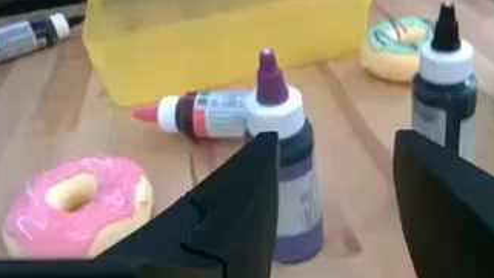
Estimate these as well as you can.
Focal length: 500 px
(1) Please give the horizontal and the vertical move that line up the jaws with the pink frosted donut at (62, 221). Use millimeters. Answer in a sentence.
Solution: To line the gripper up with the pink frosted donut at (62, 221), it should move 142 mm to the left and 117 mm down.
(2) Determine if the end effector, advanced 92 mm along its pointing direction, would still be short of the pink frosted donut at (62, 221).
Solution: yes
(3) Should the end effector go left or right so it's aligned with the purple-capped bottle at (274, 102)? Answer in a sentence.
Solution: Horizontally, the purple-capped bottle at (274, 102) is offset from the gripper to the left.
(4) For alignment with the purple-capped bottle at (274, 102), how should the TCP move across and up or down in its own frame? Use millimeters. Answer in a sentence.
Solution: The in-plane displacement from the gripper axis to the purple-capped bottle at (274, 102) amounts to 23 mm to the left and 38 mm down.
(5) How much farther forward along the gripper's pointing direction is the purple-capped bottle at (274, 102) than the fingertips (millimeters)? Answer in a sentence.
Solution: Along the gripper's pointing direction, the purple-capped bottle at (274, 102) lies ahead of the fingertips by 115 mm.
